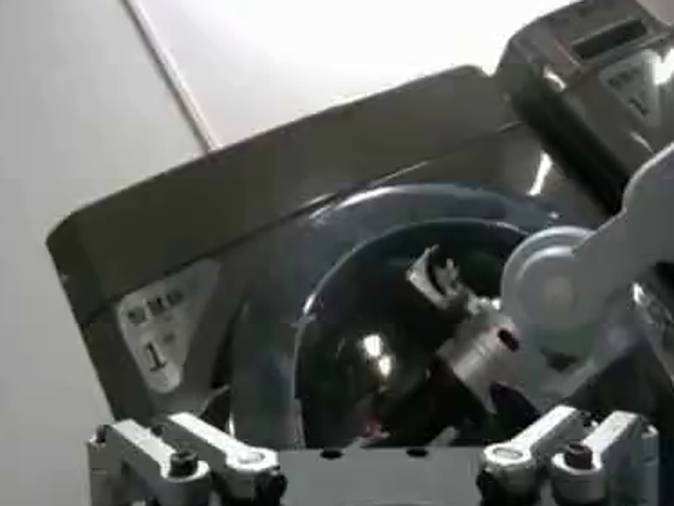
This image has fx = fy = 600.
Q: Which sits closer to the camera, the point at (58, 154) or the point at (308, 206), in this frame?
A: the point at (58, 154)
B: the point at (308, 206)
A: B
Q: Which sits closer to the camera, the point at (125, 56) or the point at (55, 302), in this frame?
A: the point at (125, 56)
B: the point at (55, 302)
A: B
Q: Which sits closer to the camera, the point at (8, 168) or the point at (393, 17), in this frame?
A: the point at (393, 17)
B: the point at (8, 168)
A: B
Q: Checking: how far is the point at (4, 141) from my camera right now?
A: 0.39m
B: 1.71m
C: 0.82m
A: B
